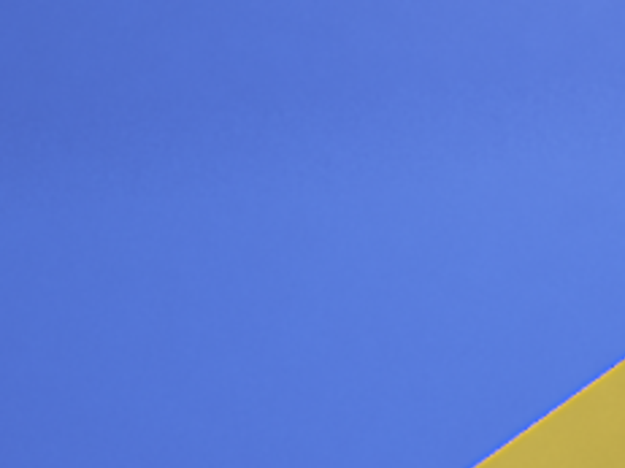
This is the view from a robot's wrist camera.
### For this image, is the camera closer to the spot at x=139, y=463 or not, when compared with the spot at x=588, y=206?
nope

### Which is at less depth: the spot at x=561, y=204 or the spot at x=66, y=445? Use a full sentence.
Of the spot at x=561, y=204 and the spot at x=66, y=445, the one in front from the camera's view is the spot at x=561, y=204.

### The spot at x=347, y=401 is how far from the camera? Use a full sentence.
Relative to the camera, the spot at x=347, y=401 sits at a depth of 49.5 cm.

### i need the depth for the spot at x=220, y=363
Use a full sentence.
In camera coordinates, the spot at x=220, y=363 has a depth of 49.0 cm.

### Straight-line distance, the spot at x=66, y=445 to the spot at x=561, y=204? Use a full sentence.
The spot at x=66, y=445 and the spot at x=561, y=204 sit about 27.0 cm from each other.

